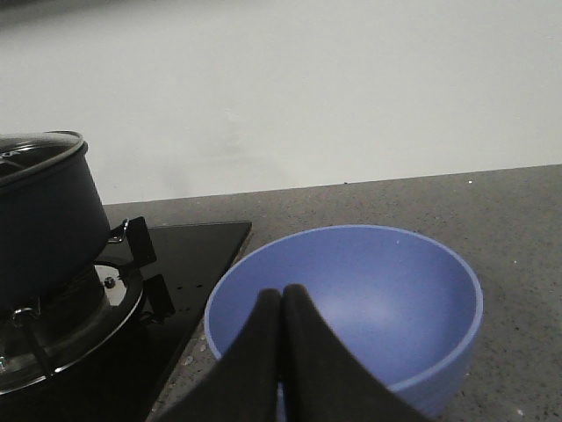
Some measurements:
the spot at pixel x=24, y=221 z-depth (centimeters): 28.8
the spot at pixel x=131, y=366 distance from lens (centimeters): 31.3
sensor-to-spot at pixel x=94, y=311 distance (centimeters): 36.2
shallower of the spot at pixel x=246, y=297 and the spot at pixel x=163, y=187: spot at pixel x=246, y=297
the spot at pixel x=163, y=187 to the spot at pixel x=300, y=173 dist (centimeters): 20.1
